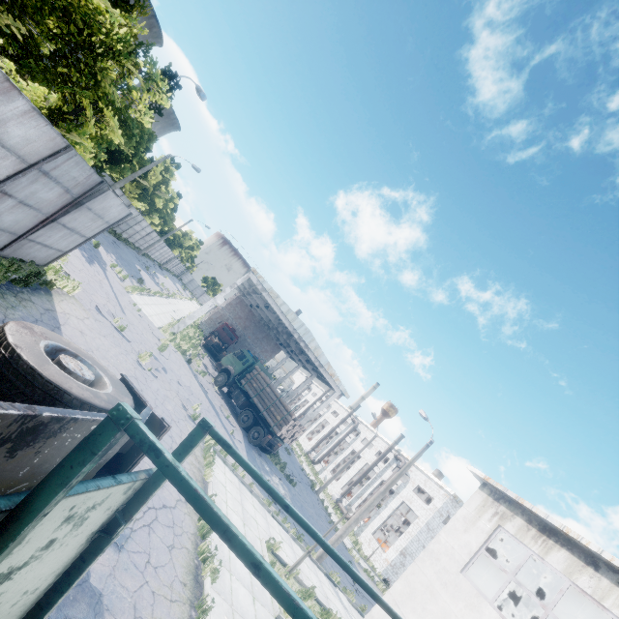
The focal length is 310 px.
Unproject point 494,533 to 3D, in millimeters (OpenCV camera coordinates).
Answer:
(6415, 7754, 10719)

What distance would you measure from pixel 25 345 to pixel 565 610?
21.7 m

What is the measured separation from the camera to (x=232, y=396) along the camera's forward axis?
24.0 meters

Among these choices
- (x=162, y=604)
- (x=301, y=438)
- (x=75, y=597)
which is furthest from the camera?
(x=301, y=438)

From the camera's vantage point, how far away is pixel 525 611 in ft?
42.3

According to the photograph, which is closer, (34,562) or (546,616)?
(34,562)

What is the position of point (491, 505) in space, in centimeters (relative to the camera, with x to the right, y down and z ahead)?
(676, 726, 1147)

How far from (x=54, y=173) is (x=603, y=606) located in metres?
17.9

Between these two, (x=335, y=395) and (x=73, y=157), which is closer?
(x=73, y=157)

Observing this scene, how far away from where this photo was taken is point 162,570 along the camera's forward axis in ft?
20.7

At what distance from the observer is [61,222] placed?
979 cm

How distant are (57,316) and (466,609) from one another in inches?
616

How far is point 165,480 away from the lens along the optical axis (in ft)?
9.62

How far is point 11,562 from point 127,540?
17.3 ft

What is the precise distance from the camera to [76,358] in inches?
122

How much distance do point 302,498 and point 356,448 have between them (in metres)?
26.4

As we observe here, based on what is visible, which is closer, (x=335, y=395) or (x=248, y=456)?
(x=248, y=456)

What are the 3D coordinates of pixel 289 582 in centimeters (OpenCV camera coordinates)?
(-72, 997, 1129)

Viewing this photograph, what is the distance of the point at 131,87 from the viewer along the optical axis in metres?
11.4

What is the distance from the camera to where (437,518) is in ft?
107

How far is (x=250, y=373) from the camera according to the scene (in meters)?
24.9

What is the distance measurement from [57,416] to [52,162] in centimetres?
859

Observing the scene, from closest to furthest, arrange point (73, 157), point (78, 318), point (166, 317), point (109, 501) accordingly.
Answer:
1. point (109, 501)
2. point (73, 157)
3. point (78, 318)
4. point (166, 317)
